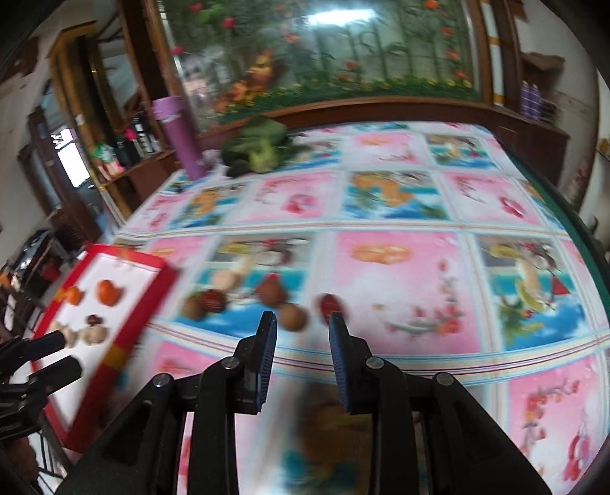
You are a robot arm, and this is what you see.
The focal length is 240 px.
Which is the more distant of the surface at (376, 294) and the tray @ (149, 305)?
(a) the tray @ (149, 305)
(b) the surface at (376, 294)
(a)
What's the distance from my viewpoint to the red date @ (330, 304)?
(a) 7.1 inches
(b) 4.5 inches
(a)
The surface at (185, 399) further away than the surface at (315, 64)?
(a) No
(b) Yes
(a)
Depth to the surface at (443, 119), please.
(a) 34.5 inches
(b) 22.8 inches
(a)
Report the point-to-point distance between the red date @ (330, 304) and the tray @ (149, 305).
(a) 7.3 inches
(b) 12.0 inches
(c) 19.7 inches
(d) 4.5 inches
(a)
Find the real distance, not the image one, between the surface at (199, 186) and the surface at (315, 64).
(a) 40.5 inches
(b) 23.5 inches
(a)
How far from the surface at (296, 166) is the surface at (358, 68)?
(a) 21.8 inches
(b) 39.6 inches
(b)
